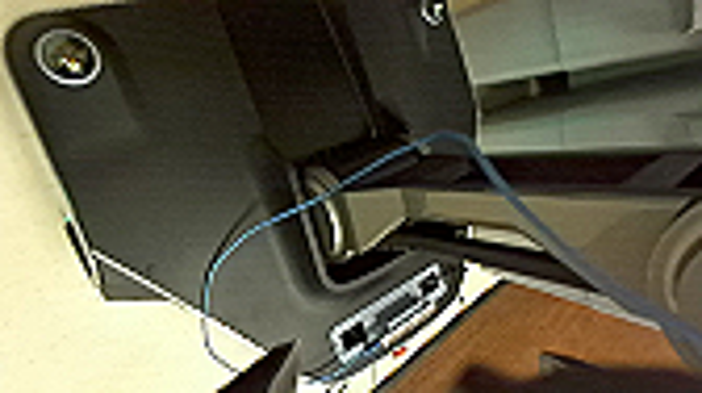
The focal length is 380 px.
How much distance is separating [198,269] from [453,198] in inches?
11.76

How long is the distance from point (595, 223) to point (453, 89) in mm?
513

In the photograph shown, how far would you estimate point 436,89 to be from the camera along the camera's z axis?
0.660 meters

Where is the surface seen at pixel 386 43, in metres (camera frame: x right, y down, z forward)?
(0.057, -0.244, 0.604)

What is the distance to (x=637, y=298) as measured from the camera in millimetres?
196

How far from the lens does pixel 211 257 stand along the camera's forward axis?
1.467ft

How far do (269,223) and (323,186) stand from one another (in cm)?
9.0

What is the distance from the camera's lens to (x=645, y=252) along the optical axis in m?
0.199

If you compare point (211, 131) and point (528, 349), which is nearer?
point (211, 131)

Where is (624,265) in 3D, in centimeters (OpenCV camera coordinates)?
(15.1, 3.8, 20.9)

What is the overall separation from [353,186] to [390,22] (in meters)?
0.331

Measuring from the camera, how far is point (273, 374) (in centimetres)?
10.7

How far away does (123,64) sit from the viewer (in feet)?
1.351

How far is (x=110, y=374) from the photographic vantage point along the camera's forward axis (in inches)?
25.93

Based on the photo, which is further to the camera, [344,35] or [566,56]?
[566,56]

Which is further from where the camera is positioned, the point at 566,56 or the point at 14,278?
the point at 566,56

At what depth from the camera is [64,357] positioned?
627mm
